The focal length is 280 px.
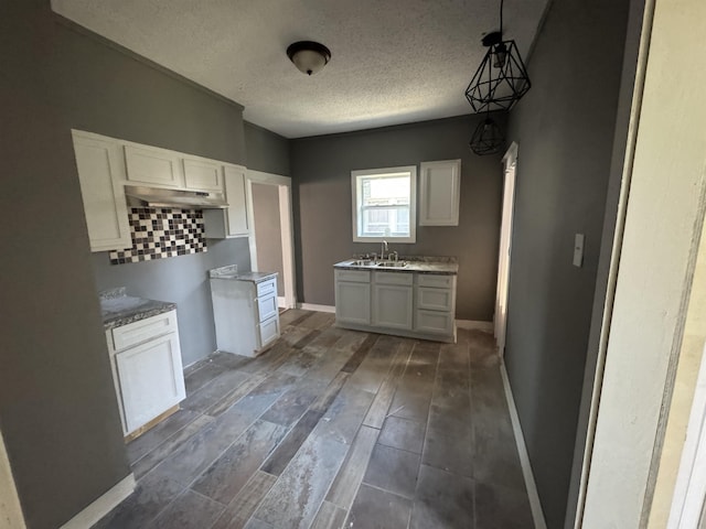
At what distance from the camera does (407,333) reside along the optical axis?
11.5 ft

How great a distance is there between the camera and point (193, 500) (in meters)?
1.50

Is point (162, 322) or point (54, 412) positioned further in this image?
point (162, 322)

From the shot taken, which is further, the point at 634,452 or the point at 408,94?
the point at 408,94

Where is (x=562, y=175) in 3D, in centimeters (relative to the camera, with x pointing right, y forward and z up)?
(95, 127, 40)

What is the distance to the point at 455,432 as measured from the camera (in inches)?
76.9

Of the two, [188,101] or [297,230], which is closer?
[188,101]

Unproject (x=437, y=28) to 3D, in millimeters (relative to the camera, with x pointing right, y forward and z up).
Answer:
(563, 1868, 1580)

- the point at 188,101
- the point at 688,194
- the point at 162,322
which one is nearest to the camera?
the point at 688,194

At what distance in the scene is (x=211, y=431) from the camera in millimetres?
1997

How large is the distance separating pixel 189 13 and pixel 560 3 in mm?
2090

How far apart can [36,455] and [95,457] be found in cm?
27

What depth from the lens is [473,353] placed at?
3062 millimetres

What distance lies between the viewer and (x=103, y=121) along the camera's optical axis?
200 centimetres

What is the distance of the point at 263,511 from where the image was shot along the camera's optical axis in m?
1.44

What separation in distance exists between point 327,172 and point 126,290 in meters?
2.93

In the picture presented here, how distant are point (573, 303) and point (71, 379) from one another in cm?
221

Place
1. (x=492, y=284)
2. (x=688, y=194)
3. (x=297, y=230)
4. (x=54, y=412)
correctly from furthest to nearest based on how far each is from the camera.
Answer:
(x=297, y=230), (x=492, y=284), (x=54, y=412), (x=688, y=194)

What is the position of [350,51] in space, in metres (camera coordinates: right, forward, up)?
(-0.02, 2.10, 1.60)

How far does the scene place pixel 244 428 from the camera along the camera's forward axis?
2.02 m

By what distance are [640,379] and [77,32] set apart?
329 centimetres

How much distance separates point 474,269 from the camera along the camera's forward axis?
3707 mm

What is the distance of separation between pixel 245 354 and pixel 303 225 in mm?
2206
